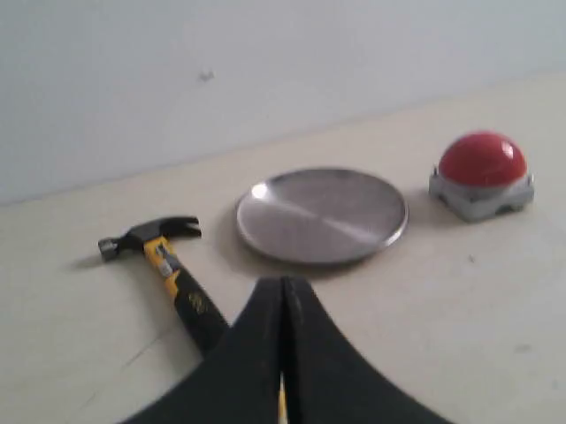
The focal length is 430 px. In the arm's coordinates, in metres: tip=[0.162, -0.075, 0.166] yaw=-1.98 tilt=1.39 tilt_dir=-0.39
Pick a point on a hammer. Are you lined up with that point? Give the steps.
Hammer: at (169, 269)
Spot straight below the gripper: below the picture
Error right in the picture ≈ -0.130 m
Error up in the picture ≈ 0.244 m
Picture right, in the arm's axes = (cos(yaw), sin(yaw)) = (cos(-1.98), sin(-1.98)) = (-0.398, -0.917)
Picture up, in the arm's axes = (-sin(yaw), cos(yaw)) = (0.917, -0.398)
Move = error right × picture right + error up × picture up = -0.130 × (-0.398, -0.917) + 0.244 × (0.917, -0.398) = (0.275, 0.022) m
Goal = tip + move = (0.162, -0.075) + (0.275, 0.022) = (0.437, -0.053) m
Length of the move = √(0.275² + 0.022²) = 0.276 m
Lined up (within 0.02 m)? 0.276 ≥ 0.02, so no
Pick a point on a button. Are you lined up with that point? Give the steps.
Button: at (484, 170)
Spot straight below the gripper: below the picture
Error right in the picture ≈ 0.204 m
Error up in the picture ≈ 0.332 m
Picture right, in the arm's axes = (cos(yaw), sin(yaw)) = (cos(-1.98), sin(-1.98)) = (-0.398, -0.917)
Picture up, in the arm's axes = (-sin(yaw), cos(yaw)) = (0.917, -0.398)
Move = error right × picture right + error up × picture up = 0.204 × (-0.398, -0.917) + 0.332 × (0.917, -0.398) = (0.223, -0.319) m
Goal = tip + move = (0.162, -0.075) + (0.223, -0.319) = (0.385, -0.394) m
Length of the move = √(0.223² + (-0.319)²) = 0.389 m
Lined up (within 0.02 m)? 0.389 ≥ 0.02, so no
